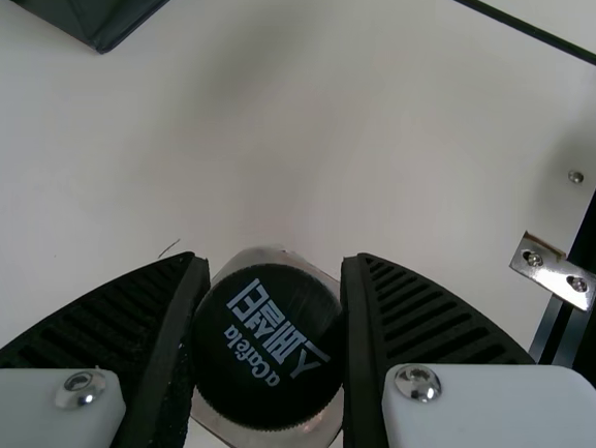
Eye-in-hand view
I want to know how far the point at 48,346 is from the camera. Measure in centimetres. Roughly 8.2 centimetres from the viewpoint.
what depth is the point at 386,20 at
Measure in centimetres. Around 42.7 centimetres.
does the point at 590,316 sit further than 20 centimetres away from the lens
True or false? True.
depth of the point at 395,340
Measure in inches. The point at 395,340 sits about 3.4 inches away.
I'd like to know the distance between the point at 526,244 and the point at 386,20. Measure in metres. Close to 0.270 metres.
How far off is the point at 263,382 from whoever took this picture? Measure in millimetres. 94 millimetres from the camera.
